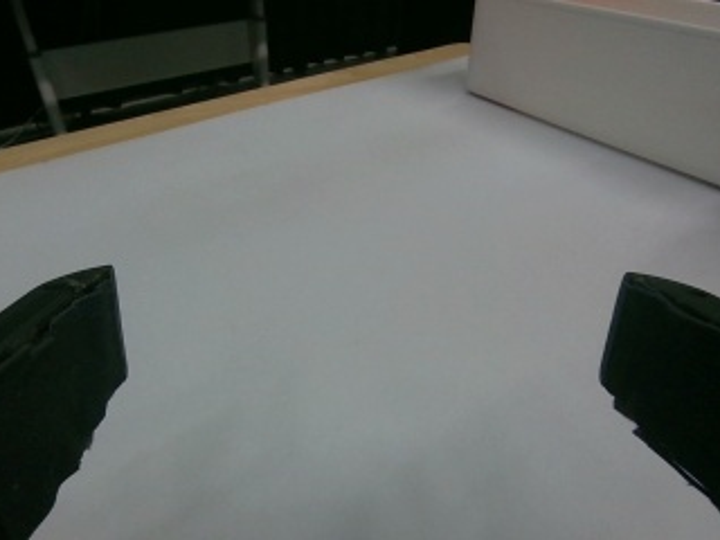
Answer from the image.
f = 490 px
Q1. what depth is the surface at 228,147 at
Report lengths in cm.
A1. Approx. 38.5 centimeters

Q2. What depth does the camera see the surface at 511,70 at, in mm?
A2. Approx. 443 millimeters

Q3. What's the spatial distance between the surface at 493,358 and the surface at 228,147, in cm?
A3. Approx. 26.8 centimeters

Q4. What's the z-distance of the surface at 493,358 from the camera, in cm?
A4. Approx. 22.6 centimeters

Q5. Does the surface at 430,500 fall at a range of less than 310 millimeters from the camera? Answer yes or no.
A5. Yes

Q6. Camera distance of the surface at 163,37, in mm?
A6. Approx. 1558 millimeters

